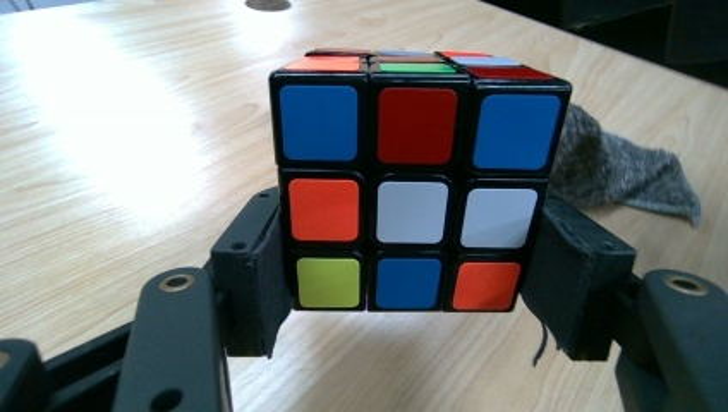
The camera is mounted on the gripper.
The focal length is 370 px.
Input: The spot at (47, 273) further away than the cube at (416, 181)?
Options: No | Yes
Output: Yes
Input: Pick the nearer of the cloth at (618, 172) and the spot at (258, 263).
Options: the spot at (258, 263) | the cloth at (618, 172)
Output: the spot at (258, 263)
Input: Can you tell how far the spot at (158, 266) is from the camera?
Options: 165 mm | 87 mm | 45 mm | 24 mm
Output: 165 mm
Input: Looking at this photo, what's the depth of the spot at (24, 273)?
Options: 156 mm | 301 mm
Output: 156 mm
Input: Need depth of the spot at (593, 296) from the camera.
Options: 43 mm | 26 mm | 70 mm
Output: 70 mm
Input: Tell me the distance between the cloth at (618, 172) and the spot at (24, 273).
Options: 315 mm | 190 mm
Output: 315 mm
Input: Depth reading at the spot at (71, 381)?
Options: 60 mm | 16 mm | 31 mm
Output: 60 mm
